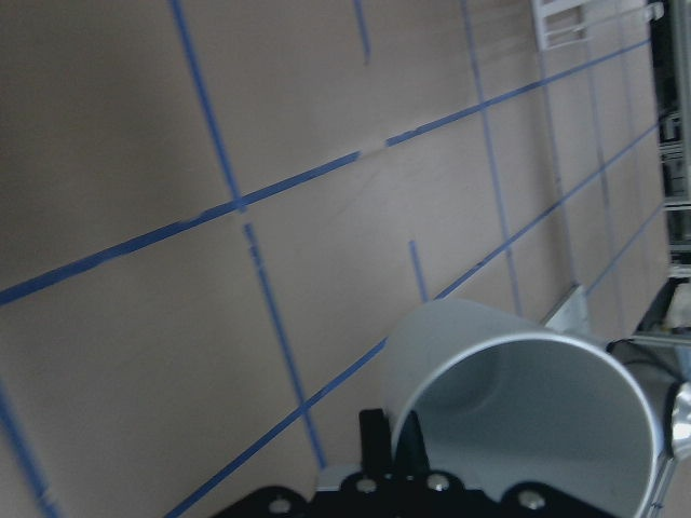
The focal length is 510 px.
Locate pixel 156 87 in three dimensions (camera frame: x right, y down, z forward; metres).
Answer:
(-0.166, -0.142, 0.422)

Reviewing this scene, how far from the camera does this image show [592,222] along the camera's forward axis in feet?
3.139

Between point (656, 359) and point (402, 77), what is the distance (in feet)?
1.498

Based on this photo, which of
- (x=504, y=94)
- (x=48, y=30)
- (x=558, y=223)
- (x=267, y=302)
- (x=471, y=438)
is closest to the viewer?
(x=471, y=438)

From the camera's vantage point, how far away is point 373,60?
22.33 inches

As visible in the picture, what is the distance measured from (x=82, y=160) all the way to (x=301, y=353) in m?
0.279

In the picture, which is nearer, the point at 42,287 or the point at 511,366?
the point at 511,366

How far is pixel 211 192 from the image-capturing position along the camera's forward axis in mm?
460

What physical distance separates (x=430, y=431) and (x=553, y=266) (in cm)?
71.8

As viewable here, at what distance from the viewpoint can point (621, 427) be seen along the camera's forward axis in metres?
0.179

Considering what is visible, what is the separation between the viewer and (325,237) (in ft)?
1.799

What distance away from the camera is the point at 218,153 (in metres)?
0.461

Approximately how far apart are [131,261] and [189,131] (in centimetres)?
12.4

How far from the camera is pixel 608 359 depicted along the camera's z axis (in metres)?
0.175

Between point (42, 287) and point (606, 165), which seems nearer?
point (42, 287)

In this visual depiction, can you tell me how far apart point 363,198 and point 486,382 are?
0.366 m

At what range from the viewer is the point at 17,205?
0.367m

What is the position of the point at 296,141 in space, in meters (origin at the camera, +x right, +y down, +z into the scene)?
(-0.059, -0.118, 0.514)

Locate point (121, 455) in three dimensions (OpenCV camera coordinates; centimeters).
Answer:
(-19.8, 16.8, 42.8)

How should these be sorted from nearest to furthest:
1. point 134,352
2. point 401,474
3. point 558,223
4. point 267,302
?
point 401,474
point 134,352
point 267,302
point 558,223

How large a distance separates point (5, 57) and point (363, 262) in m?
0.377

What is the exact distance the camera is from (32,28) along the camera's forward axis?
363 mm

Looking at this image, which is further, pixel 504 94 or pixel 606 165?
pixel 606 165
